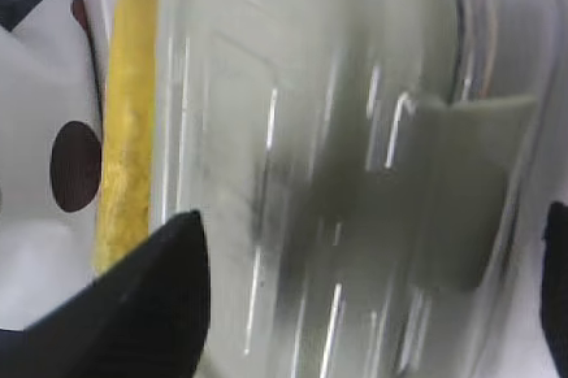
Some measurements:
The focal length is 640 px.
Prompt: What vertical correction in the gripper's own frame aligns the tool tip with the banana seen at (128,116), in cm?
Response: Move the gripper 4 cm down.

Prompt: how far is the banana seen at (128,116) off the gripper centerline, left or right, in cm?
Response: Probably 10 cm left.

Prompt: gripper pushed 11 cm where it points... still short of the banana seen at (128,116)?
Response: Yes

